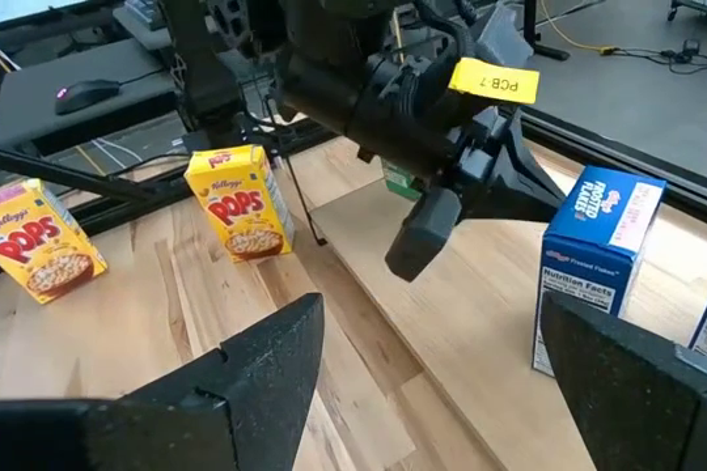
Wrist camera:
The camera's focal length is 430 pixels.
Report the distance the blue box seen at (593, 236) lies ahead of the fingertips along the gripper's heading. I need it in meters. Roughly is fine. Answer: About 0.10 meters.
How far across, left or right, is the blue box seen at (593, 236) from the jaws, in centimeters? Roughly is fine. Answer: Right 8 centimeters.
